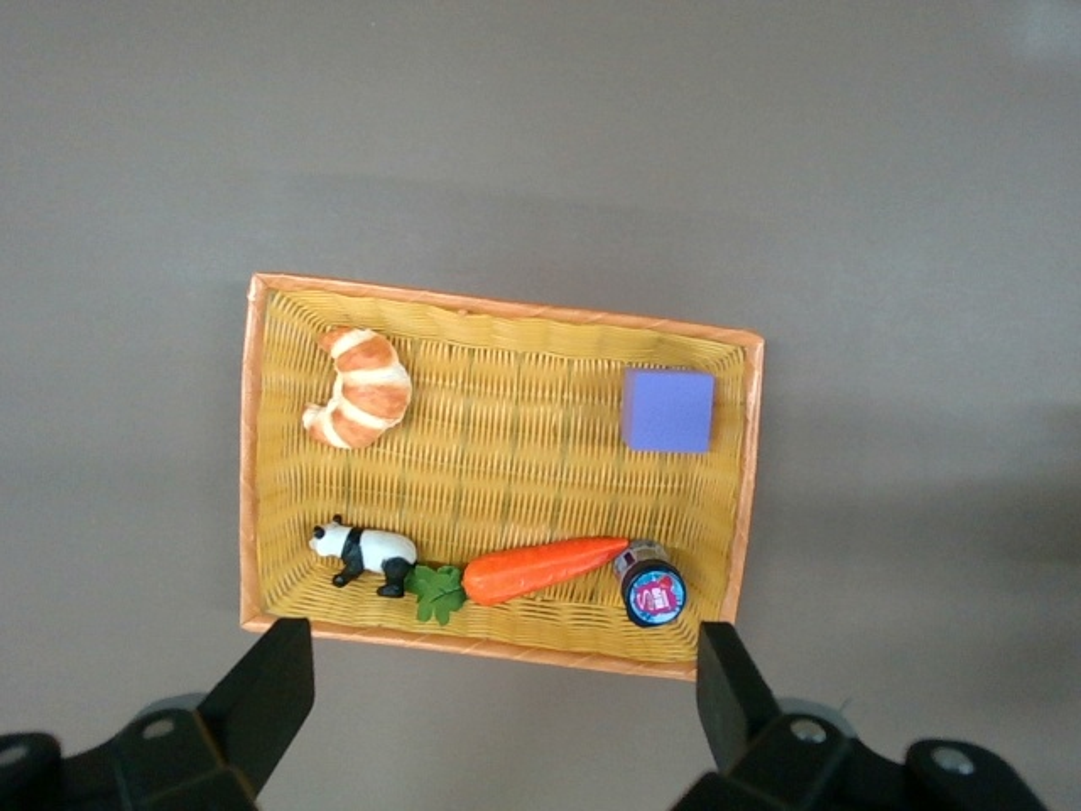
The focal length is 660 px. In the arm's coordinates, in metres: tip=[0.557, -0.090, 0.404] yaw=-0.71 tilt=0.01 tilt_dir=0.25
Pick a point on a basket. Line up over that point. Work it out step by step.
Basket: at (509, 455)
Spot straight below the gripper: (531, 448)
Offset right in the picture ≈ -0.019 m
Offset up in the picture ≈ -0.006 m
Picture right, in the arm's axes = (cos(yaw), sin(yaw)) = (cos(-0.71), sin(-0.71)) = (0.758, -0.652)
Picture up, in the arm's axes = (-sin(yaw), cos(yaw)) = (0.652, 0.758)
Move = offset right · picture right + offset up · picture up = -0.019 · (0.758, -0.652) + (-0.006) · (0.652, 0.758) = (-0.018, 0.008) m
Goal = tip + move = (0.557, -0.090) + (-0.018, 0.008) = (0.539, -0.082) m
Distance to move = √((-0.018)² + 0.008²) = 0.01970 m
Already lined up (within 0.02 m)? 0.01970 < 0.02, so yes
